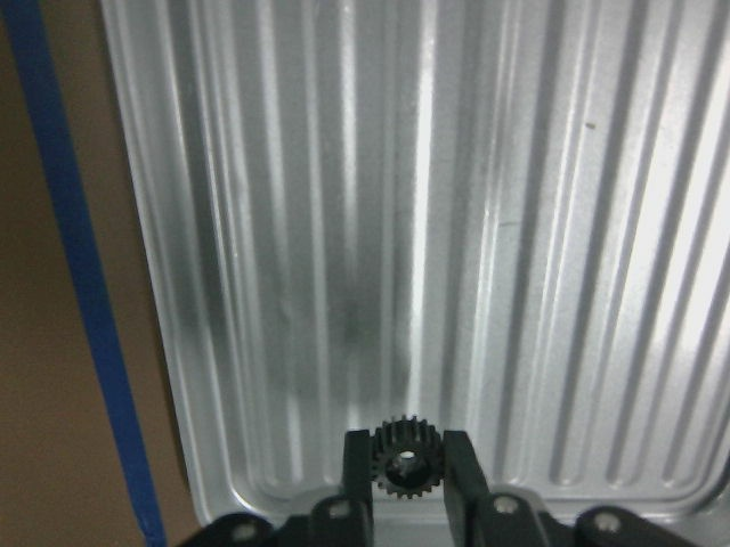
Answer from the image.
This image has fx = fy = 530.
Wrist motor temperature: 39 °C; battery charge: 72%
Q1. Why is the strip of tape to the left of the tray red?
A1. The tape is blue, not red.

Q2. Given 200 mm, is point (x=59, y=46) nearer the camera than that?
A2. yes

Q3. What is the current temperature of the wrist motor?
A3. The wrist motor temperature is 39 °C.

Q4. What's the camera depth reading for the ribbed metal tray at pixel (x=343, y=228) (mm)?
A4. 151 mm

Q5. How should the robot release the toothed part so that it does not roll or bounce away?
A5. It should lower the part close to the surface beneath and open its fingers slowly.

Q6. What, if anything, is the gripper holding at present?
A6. The gripper is holding a small, dark toothed gear between its two fingers.

